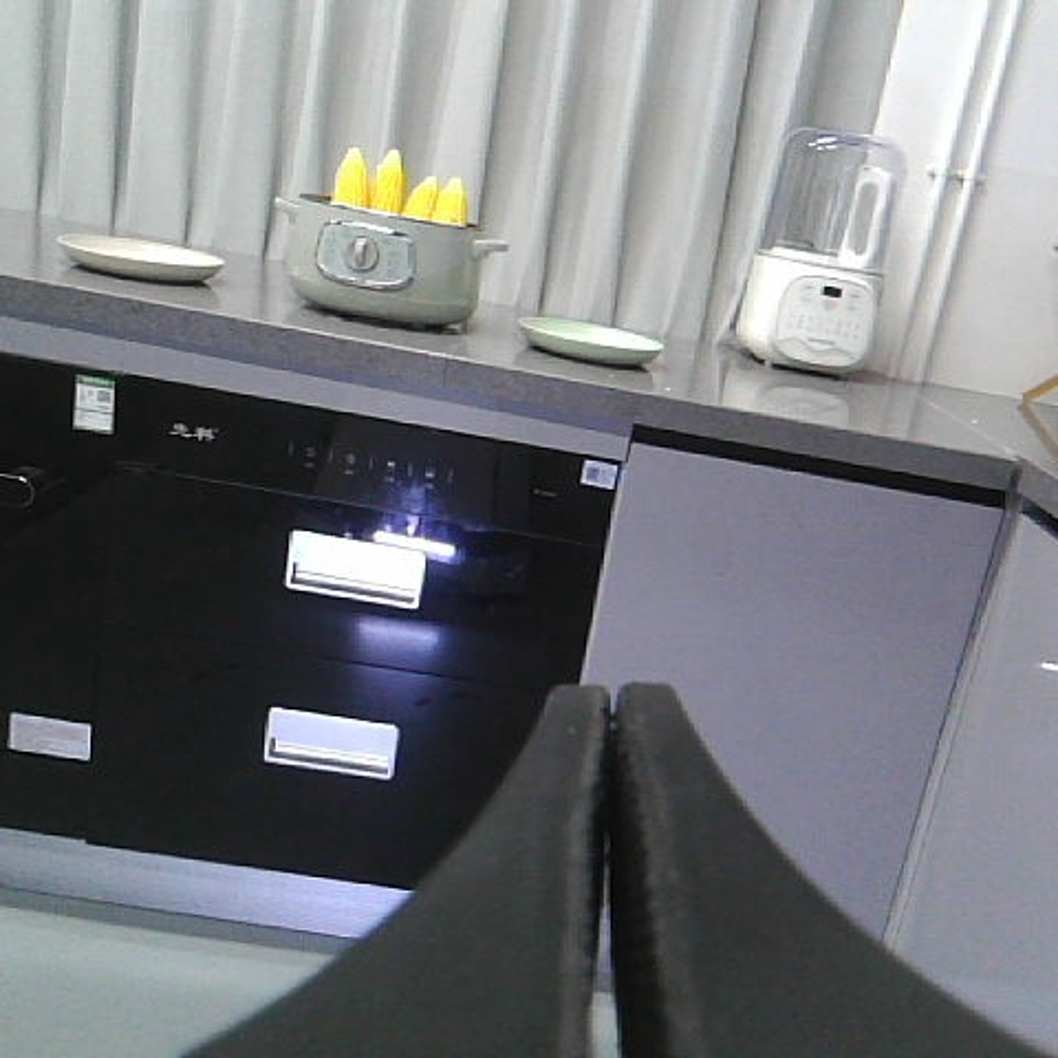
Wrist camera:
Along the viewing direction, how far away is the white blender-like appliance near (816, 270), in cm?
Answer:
166.0 cm.
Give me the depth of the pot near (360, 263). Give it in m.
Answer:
1.319 m.
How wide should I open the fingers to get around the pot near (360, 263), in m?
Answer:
0.125 m.
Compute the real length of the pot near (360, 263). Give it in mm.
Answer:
240 mm.
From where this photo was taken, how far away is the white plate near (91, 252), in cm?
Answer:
132.7 cm.
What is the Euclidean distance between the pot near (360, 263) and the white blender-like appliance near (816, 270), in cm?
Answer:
70.5 cm.
